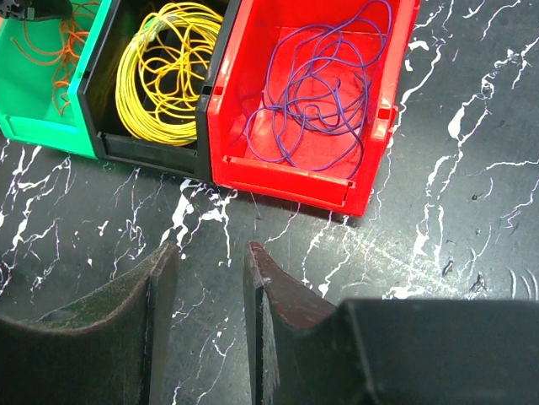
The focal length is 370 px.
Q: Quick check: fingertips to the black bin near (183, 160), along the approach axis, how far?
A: That'd be 14.2 centimeters.
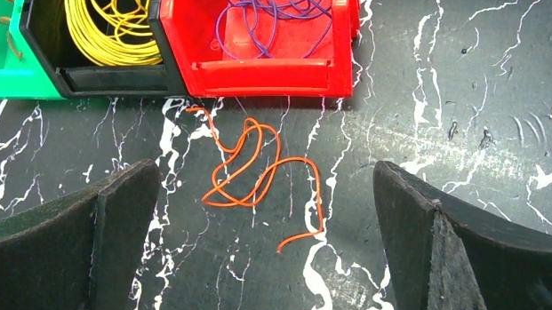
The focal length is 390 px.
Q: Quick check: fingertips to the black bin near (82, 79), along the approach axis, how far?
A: That'd be 14.4 centimeters.
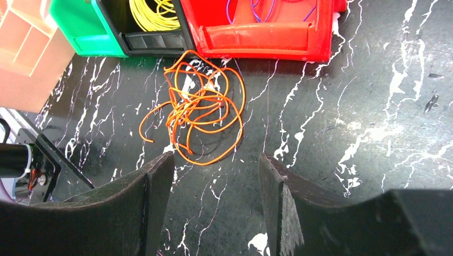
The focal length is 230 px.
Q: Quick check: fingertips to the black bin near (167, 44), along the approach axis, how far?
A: That'd be 14.6 centimeters.
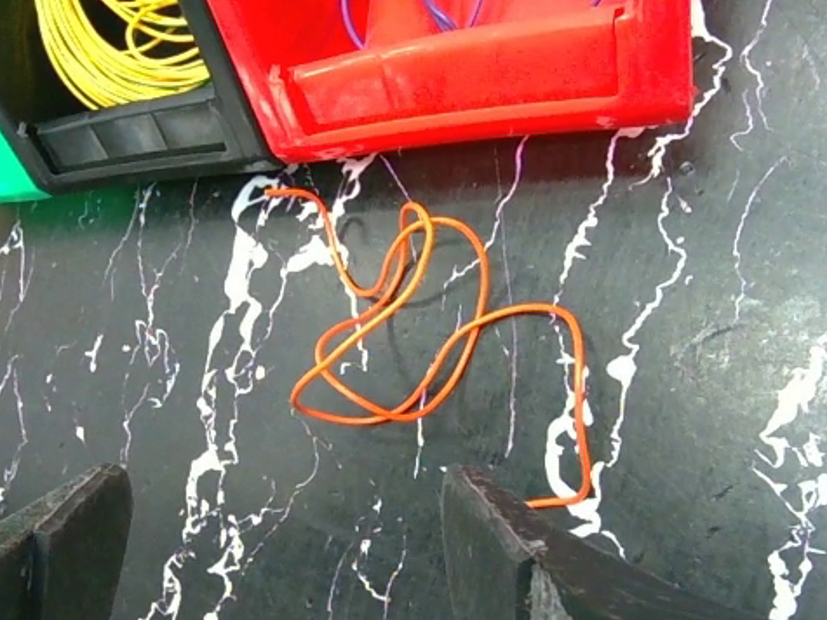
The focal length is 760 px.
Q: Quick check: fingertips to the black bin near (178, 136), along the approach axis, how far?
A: That'd be 15.1 centimeters.
